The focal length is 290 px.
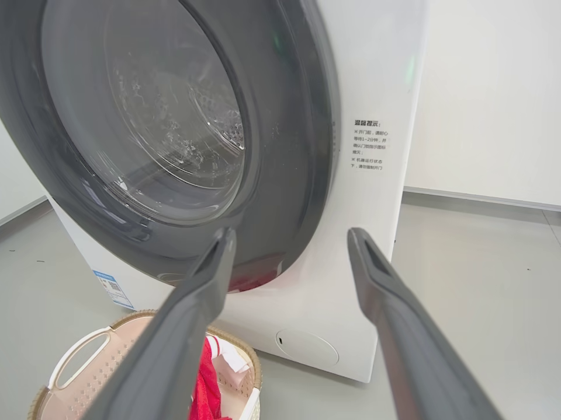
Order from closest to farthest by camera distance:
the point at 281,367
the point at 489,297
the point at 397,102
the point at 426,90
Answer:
1. the point at 397,102
2. the point at 281,367
3. the point at 489,297
4. the point at 426,90

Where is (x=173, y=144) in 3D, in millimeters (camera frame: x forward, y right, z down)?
(380, -139, -84)

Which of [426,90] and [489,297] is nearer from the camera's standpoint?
[489,297]

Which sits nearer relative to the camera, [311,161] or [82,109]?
[311,161]

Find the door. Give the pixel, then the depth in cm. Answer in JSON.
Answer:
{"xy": [280, 146], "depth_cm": 26.9}

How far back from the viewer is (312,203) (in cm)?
28.0

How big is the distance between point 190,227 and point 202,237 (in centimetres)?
2.3

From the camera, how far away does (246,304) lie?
434 millimetres

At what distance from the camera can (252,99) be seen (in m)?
0.260

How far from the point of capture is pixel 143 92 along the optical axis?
35.7cm

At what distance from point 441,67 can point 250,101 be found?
0.644 metres

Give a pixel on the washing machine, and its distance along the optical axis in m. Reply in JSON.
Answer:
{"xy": [367, 76], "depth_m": 0.234}

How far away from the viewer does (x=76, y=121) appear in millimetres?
399

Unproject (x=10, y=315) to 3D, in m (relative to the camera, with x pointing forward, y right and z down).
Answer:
(0.649, -0.656, 0.255)

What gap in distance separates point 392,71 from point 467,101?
2.058 feet

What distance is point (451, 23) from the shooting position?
2.128 ft

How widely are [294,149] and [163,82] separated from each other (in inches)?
7.43

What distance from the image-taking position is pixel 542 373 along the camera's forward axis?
1.463ft

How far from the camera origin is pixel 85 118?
0.397m
